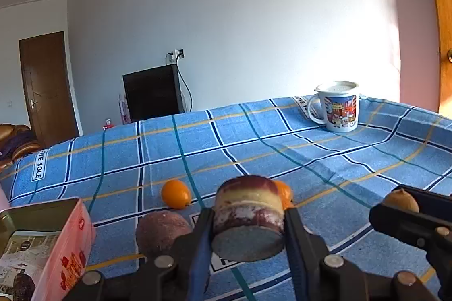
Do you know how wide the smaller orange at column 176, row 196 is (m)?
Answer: Maybe 0.038 metres.
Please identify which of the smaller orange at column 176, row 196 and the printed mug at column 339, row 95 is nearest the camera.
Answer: The smaller orange, it seems.
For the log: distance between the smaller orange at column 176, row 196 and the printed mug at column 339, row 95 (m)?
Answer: Best guess: 0.368 metres.
